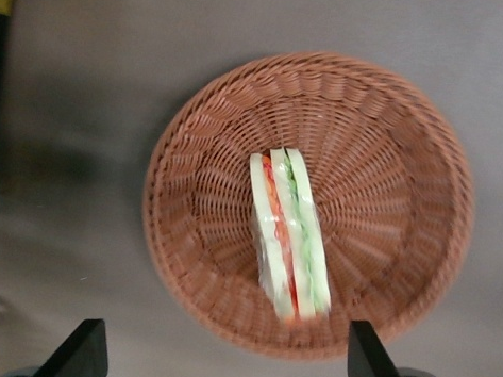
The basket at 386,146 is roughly 0.291 m across.
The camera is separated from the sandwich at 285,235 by 0.340 m.
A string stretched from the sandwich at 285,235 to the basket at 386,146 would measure 0.135 m.
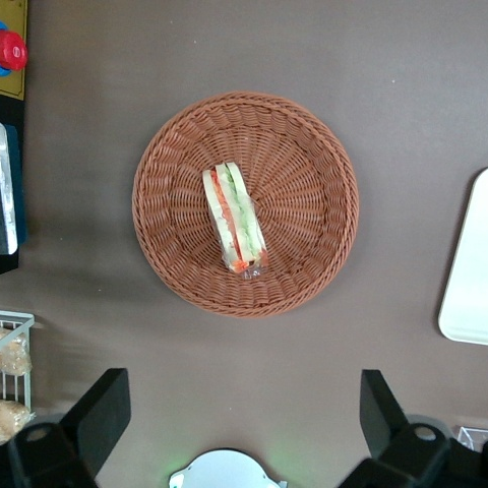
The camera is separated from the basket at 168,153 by 0.511 m.
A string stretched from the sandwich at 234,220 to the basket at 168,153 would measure 0.132 m.
